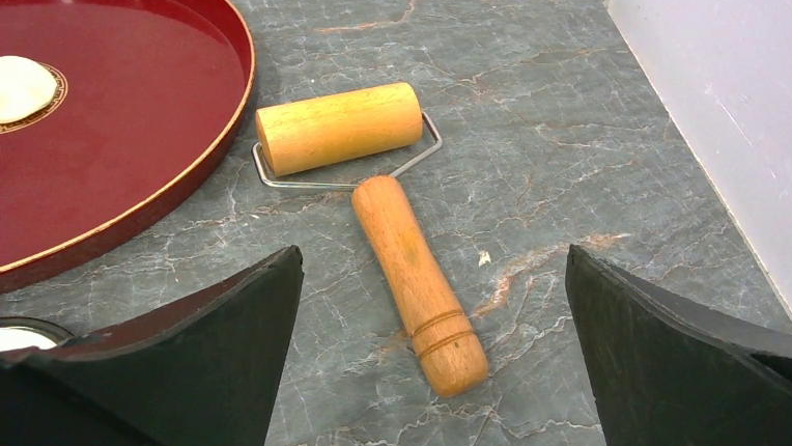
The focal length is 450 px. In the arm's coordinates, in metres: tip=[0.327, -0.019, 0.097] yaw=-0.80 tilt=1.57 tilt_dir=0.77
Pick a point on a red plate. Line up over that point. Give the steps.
Red plate: at (138, 37)
Going straight down, the gripper lands at: (409, 341)
Gap right in the picture ≈ -0.207 m
Gap up in the picture ≈ 0.219 m
Picture right, in the arm's axes = (cos(yaw), sin(yaw)) = (cos(-0.80), sin(-0.80)) = (0.697, -0.717)
Picture up, in the arm's axes = (-sin(yaw), cos(yaw)) = (0.717, 0.697)
Move = gap right × picture right + gap up × picture up = -0.207 × (0.697, -0.717) + 0.219 × (0.717, 0.697) = (0.013, 0.301) m
Goal = tip + move = (0.327, -0.019) + (0.013, 0.301) = (0.340, 0.282) m
Distance to move = √(0.013² + 0.301²) = 0.301 m
Lined up before moving (within 0.02 m)? 0.301 ≥ 0.02, so no
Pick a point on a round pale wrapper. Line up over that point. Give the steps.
Round pale wrapper: at (28, 86)
Going straight down, the gripper lands at: (409, 341)
Gap right in the picture ≈ -0.241 m
Gap up in the picture ≈ 0.148 m
Picture right, in the arm's axes = (cos(yaw), sin(yaw)) = (cos(-0.80), sin(-0.80)) = (0.697, -0.717)
Picture up, in the arm's axes = (-sin(yaw), cos(yaw)) = (0.717, 0.697)
Move = gap right × picture right + gap up × picture up = -0.241 × (0.697, -0.717) + 0.148 × (0.717, 0.697) = (-0.062, 0.276) m
Goal = tip + move = (0.327, -0.019) + (-0.062, 0.276) = (0.265, 0.257) m
Distance to move = √((-0.062)² + 0.276²) = 0.283 m
Lined up before moving (within 0.02 m)? 0.283 ≥ 0.02, so no
